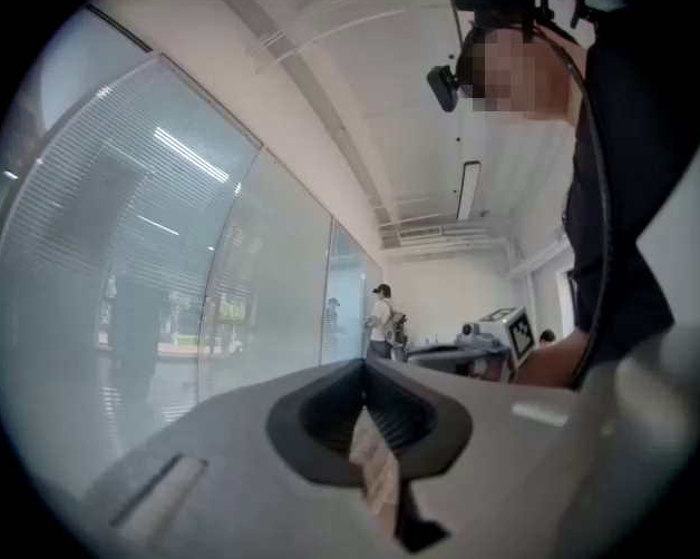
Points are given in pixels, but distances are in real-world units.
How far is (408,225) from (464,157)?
179.9cm

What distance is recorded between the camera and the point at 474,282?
277.8 cm

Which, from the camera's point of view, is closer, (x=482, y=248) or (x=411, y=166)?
(x=411, y=166)

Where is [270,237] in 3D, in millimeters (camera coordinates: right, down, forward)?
(-548, -286, 1077)

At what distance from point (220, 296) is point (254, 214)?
0.554 meters

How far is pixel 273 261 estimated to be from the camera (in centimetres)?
109.5

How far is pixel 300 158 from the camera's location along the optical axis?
1304 mm

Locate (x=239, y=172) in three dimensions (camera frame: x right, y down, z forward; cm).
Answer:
(-69.7, -67.1, 83.5)

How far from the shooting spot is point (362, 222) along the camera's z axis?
258.9 centimetres

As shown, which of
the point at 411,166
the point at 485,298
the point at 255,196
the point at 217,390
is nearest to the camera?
the point at 217,390

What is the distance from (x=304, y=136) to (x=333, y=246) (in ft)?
3.926

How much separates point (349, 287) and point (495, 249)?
3.070m

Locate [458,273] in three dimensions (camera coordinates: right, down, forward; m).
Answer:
(2.128, -0.115, 2.954)

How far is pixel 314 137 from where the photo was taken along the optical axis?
1.488 metres

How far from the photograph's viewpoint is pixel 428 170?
2.087 metres

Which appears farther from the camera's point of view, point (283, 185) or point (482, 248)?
point (482, 248)

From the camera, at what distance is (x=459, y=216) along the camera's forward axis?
7.121 feet

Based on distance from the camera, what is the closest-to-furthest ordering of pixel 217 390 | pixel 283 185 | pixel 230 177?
1. pixel 217 390
2. pixel 230 177
3. pixel 283 185

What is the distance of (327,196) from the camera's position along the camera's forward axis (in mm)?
1690

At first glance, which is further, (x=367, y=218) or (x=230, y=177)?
(x=367, y=218)

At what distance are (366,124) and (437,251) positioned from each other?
2544 mm

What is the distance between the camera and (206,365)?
63.6 cm

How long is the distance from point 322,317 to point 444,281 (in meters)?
2.591
